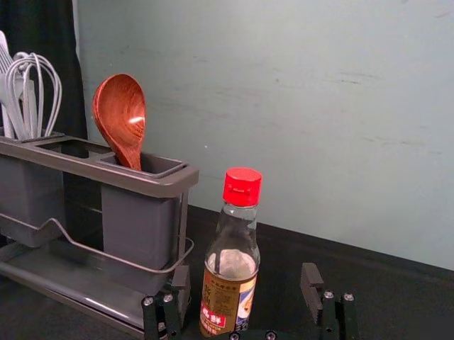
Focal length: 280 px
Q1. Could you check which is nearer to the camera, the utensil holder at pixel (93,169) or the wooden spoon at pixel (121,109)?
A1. utensil holder

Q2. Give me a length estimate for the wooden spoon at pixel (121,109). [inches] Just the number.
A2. 2.9

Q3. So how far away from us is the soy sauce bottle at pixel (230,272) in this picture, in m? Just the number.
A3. 0.227

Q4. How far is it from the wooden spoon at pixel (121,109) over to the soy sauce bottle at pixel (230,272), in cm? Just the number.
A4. 17.6

